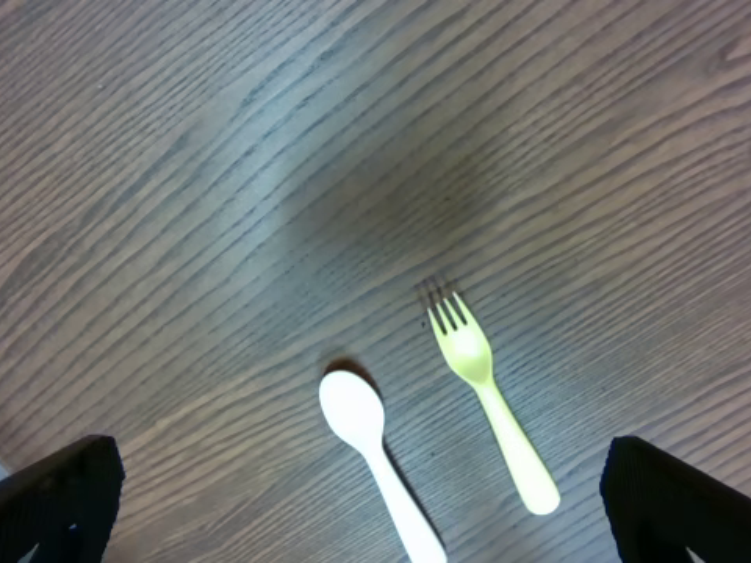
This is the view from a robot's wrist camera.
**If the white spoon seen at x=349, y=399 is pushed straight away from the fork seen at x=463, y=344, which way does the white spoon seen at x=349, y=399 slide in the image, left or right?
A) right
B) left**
B

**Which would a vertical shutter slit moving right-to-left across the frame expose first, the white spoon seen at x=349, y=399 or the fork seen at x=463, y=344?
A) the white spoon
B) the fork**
B

